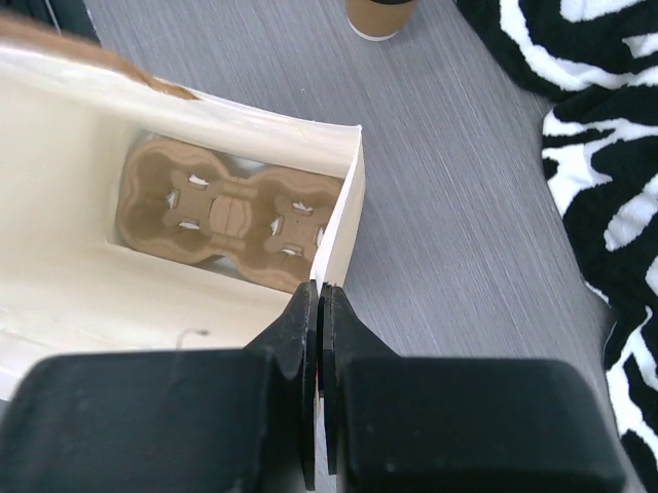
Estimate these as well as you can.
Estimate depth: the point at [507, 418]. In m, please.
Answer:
Maybe 0.031m.
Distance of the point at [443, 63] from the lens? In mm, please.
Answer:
It's roughly 421mm from the lens.
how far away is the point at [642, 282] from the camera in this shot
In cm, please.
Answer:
The depth is 37.7cm.
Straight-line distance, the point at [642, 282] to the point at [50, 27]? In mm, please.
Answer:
Straight line: 644mm.
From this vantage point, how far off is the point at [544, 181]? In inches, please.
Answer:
Close to 16.6in.
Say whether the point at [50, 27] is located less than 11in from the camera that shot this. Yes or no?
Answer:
No.
